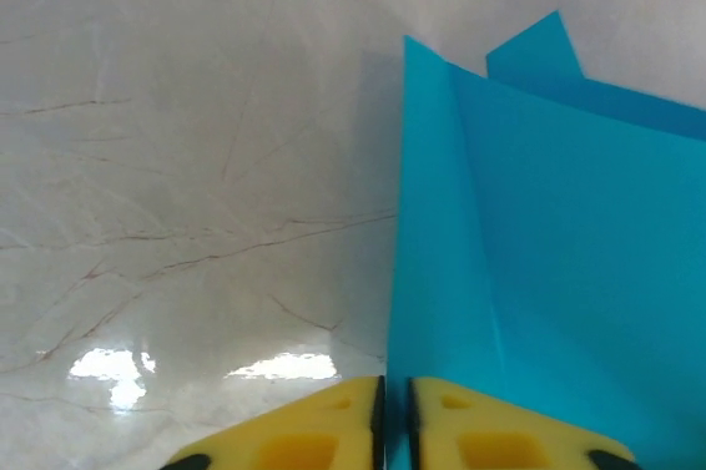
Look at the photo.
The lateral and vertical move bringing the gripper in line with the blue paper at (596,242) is 4.6 centimetres to the right and 1.9 centimetres up.
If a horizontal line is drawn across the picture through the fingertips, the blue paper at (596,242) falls above it.
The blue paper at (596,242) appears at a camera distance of 11.0 centimetres.
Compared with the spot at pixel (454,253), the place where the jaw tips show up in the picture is lower.
